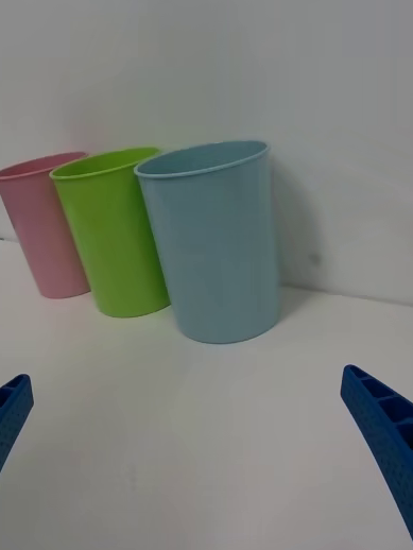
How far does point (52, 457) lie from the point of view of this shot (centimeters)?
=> 40.5
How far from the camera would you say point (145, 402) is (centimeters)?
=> 45.6
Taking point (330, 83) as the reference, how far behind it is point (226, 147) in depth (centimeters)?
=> 8.3
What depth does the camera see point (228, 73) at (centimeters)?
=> 53.5
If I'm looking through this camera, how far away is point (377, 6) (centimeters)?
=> 41.9
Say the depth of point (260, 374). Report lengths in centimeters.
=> 47.0
